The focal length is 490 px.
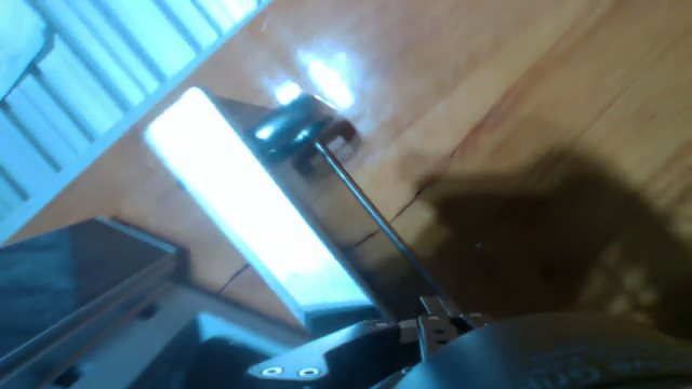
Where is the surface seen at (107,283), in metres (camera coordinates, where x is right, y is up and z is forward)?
(-0.169, -0.060, 0.338)

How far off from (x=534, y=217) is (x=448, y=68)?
15.9 centimetres

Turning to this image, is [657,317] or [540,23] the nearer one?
[540,23]

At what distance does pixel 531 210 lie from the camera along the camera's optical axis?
1.486 ft

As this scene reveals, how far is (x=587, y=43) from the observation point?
431 mm

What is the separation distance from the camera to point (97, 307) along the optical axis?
0.32m

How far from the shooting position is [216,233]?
0.47m

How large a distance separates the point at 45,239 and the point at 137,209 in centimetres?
10.7

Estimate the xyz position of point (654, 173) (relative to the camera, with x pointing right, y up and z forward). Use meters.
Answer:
(0.273, 0.021, 0.445)

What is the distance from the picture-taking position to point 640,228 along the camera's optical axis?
0.45 m

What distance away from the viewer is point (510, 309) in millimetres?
467

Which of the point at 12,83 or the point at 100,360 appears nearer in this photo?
the point at 100,360

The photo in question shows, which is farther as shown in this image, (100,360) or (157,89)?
(157,89)

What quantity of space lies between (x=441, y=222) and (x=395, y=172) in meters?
0.06

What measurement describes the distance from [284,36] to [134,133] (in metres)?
0.17

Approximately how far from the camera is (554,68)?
0.43 metres

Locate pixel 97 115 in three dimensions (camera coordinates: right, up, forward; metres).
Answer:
(-0.236, 0.075, 0.454)

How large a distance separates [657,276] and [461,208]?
195mm

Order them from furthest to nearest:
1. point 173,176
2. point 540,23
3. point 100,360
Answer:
point 173,176 → point 540,23 → point 100,360

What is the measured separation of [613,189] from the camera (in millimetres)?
448

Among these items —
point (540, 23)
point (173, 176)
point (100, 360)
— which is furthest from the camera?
point (173, 176)

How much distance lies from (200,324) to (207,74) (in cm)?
22.2

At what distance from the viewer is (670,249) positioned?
17.89 inches
